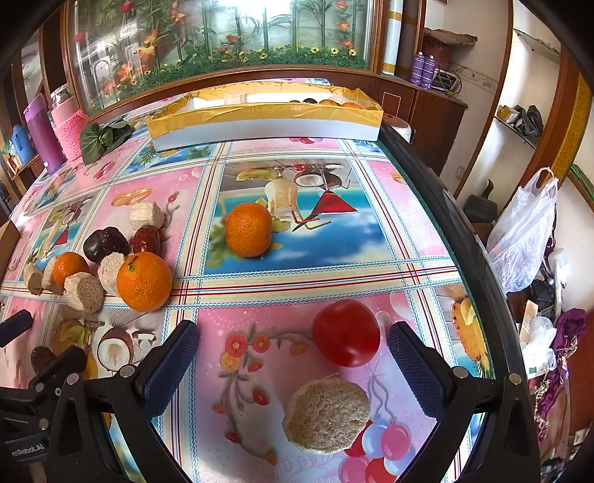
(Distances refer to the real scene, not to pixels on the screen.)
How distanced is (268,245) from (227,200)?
0.07m

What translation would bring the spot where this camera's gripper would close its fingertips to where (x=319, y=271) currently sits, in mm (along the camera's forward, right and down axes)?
(6, 15, -28)

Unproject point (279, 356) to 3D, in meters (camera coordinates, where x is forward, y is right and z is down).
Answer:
(0.105, -0.007, 0.050)

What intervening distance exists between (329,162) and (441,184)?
4.66 inches

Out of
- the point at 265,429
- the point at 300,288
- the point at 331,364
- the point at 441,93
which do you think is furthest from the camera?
the point at 441,93

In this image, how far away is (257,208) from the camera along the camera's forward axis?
0.13 meters

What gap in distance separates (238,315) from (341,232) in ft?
0.28

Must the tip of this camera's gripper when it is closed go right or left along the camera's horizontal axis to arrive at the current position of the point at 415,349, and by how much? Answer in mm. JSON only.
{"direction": "right", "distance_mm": 49}

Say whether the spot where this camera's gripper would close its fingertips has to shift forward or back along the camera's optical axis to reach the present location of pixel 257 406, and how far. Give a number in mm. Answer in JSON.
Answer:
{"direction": "back", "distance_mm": 40}

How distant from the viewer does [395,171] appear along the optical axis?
20.7cm

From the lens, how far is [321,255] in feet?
0.47

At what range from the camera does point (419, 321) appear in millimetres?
114

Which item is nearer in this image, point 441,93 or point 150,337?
point 150,337

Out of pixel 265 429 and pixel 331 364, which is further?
pixel 331 364

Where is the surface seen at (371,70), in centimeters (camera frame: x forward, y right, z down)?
(89.0, 43.1, -102.5)

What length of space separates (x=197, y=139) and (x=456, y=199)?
1.24 metres

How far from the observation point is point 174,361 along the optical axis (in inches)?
3.08

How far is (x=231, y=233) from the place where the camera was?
12.4 cm

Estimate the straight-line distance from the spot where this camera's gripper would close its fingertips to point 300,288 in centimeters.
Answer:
1.9

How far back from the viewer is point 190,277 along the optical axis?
0.13 meters

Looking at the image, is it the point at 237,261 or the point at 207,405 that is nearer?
the point at 207,405

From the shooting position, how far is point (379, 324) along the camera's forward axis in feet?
0.38

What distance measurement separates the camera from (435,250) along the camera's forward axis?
0.15 m

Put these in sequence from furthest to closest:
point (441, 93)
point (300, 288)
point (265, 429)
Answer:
point (441, 93), point (300, 288), point (265, 429)

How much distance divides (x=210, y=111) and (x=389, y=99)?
1.21 meters

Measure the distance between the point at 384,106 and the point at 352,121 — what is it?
1.13 metres

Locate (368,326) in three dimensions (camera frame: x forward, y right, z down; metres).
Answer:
(0.090, 0.032, 0.029)
